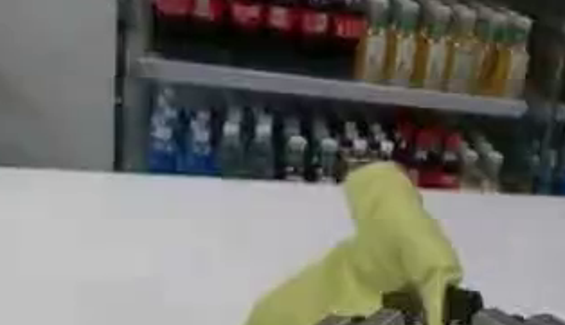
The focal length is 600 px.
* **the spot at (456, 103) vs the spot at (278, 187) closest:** spot at (278, 187)
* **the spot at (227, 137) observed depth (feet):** 4.4
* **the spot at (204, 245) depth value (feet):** 1.6
